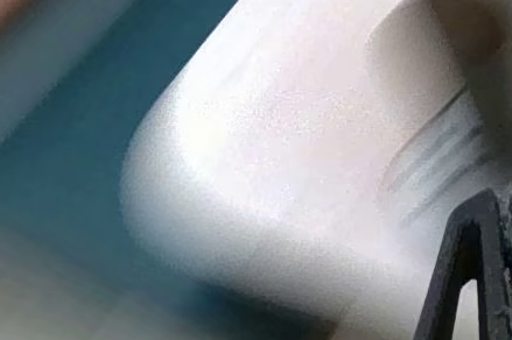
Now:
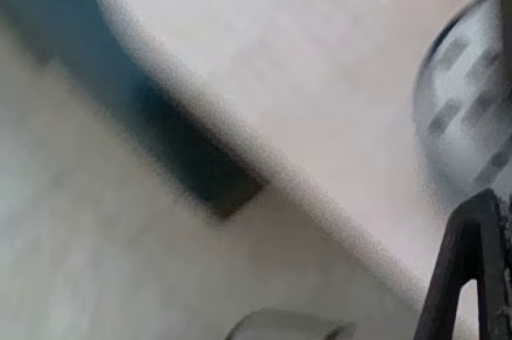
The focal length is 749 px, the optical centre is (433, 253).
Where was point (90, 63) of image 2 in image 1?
[165, 279]
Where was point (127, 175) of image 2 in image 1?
out of view
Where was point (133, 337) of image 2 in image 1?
out of view
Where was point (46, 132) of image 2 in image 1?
out of view
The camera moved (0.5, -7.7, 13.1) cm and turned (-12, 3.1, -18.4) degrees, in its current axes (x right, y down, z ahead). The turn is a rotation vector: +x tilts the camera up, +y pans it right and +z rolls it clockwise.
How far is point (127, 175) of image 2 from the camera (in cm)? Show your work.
In image 1: out of view, so can't triangulate
Depth by eye ≈ 123.7 cm
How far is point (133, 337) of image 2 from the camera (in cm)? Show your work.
In image 1: out of view, so can't triangulate
Depth by eye ≈ 113.1 cm
